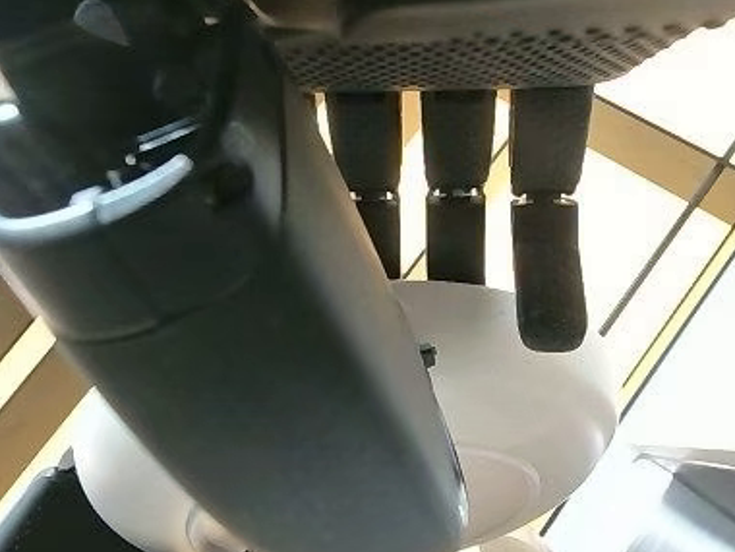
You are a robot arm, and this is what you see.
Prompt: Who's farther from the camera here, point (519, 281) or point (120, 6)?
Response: Point (519, 281)

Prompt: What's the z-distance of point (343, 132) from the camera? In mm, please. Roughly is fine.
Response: 129mm

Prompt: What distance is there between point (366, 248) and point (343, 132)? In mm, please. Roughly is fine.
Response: 66mm

